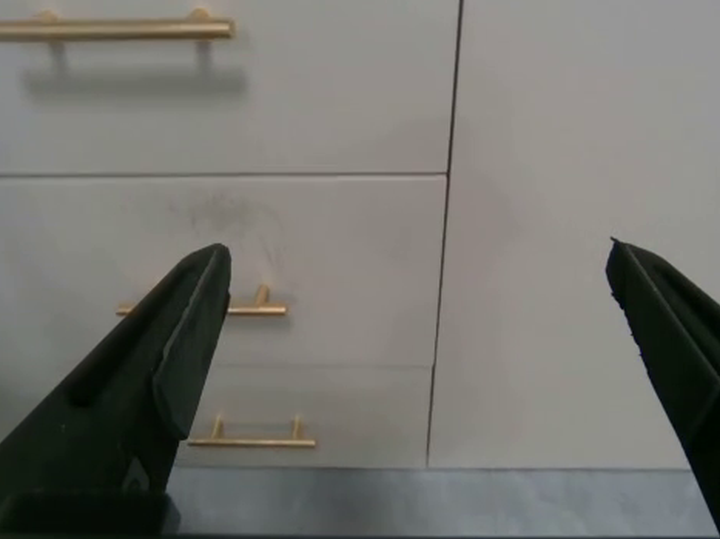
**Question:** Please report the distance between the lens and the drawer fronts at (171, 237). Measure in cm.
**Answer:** 40.7 cm

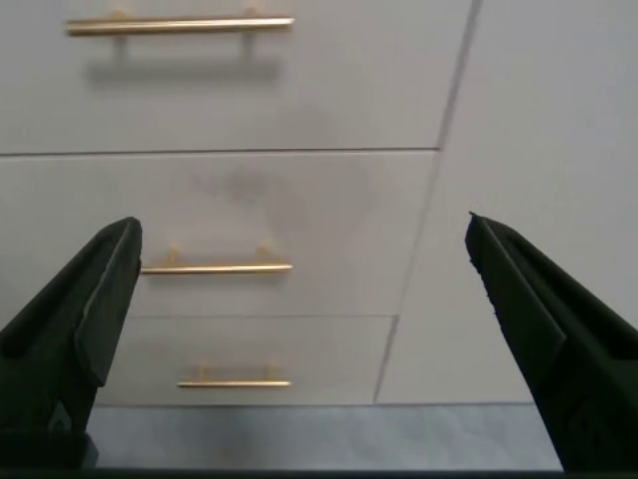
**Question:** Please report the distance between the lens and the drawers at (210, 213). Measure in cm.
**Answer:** 40.1 cm

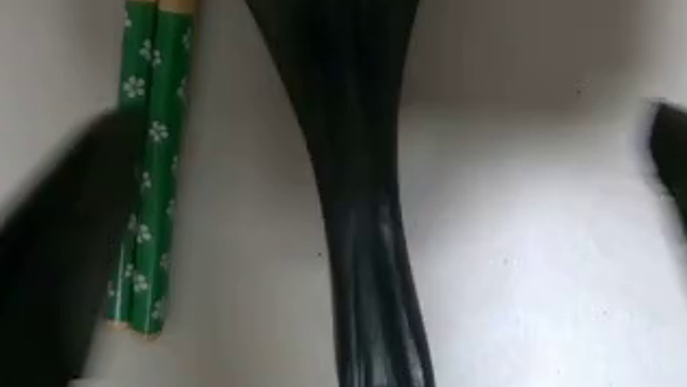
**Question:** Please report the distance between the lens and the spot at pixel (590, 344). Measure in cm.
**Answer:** 17.7 cm

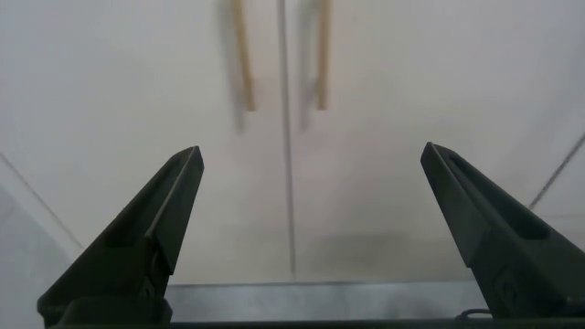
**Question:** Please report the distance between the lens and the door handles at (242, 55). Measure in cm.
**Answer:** 29.3 cm

